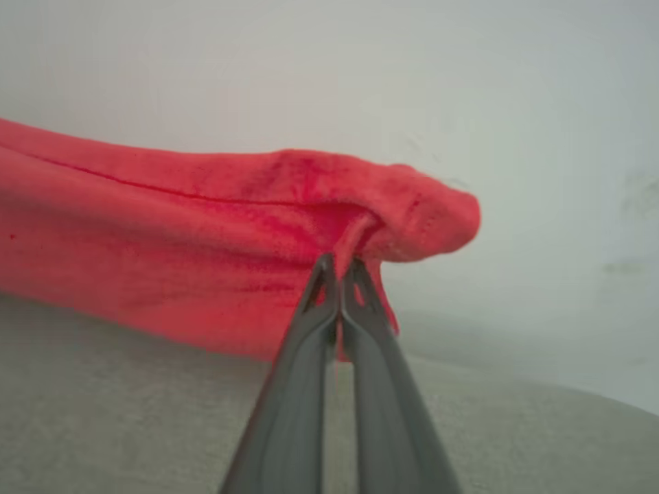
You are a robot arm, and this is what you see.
Order the surface at x=5, y=425 and the surface at x=506, y=468 by distance to the camera: which is closest? Reply in plain English.
Answer:
The surface at x=5, y=425 sits closer.
How far into the scene is the surface at x=507, y=191, counting from the camera? Reply in plain English.
Answer:
I'd estimate 31.7 centimeters.
is the surface at x=237, y=20 more distant from the lens than the surface at x=191, y=127
True or false?
Answer:
false
In this image, is the surface at x=652, y=23 over 9 centimeters away from the camera? True or false?
Answer:
true
Can you tell how far the surface at x=445, y=50 is from the camera? Reply in plain English.
Answer:
Estimated at 25.8 centimeters.
Kindly provide the distance between the surface at x=191, y=127 and the surface at x=507, y=191. Reply in plain English.
Answer:
Roughly 30.7 centimeters.
